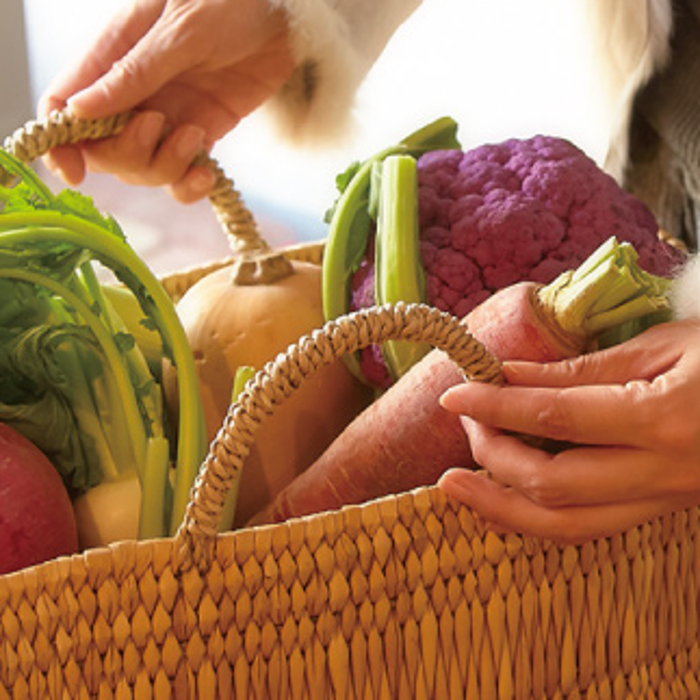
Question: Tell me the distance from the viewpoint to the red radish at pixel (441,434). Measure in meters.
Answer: 1.034m

